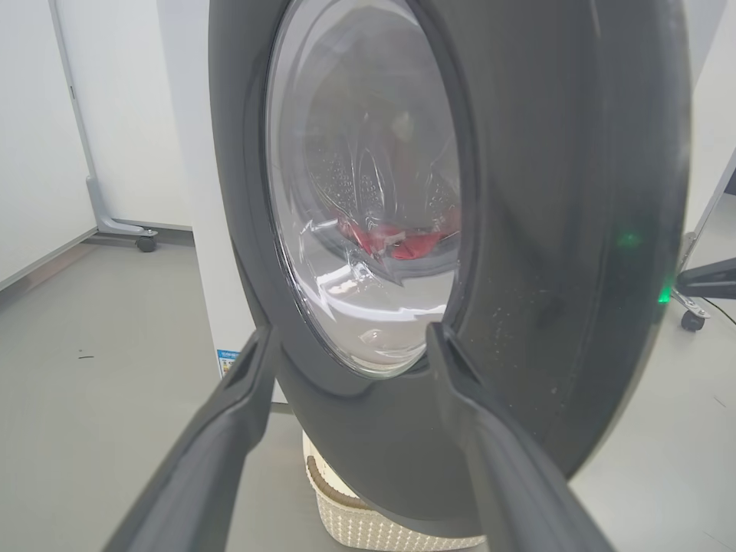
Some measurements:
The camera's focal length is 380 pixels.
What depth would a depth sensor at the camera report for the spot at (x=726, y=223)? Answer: 148.0 centimeters
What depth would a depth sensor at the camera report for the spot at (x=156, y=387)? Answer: 60.0 centimeters
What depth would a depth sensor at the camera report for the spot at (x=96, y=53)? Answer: 71.3 centimeters
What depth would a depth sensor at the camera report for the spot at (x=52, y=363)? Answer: 60.8 centimeters
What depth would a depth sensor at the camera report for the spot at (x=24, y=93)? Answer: 65.5 centimeters
